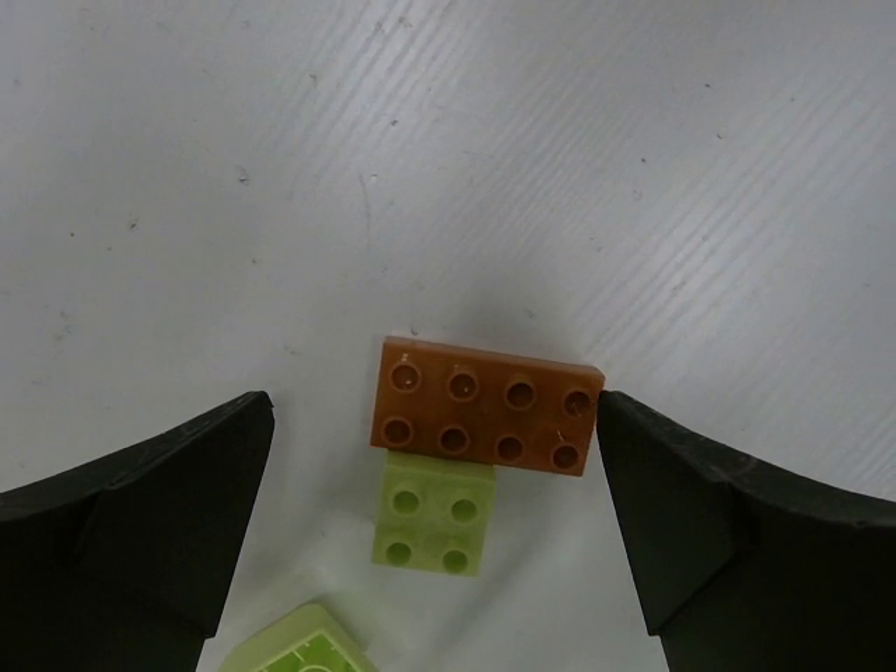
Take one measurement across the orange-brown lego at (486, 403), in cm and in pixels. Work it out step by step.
True size: about 3.1 cm
Edge pixels: (478, 460), (495, 352)
Size in the image = sqrt((495 - 478)^2 + (460 - 352)^2) = 109 px
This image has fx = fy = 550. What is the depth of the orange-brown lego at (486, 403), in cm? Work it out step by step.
Distance from the camera = focal length * true size / size in the image = 550 * 3.1 / 109 = 15.6 cm
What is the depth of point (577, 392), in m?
0.153
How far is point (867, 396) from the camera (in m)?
0.164
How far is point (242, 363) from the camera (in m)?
0.162
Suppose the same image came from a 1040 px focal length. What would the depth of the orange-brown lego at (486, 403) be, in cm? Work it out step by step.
Distance from the camera = focal length * true size / size in the image = 1040 * 3.1 / 109 = 29.6 cm
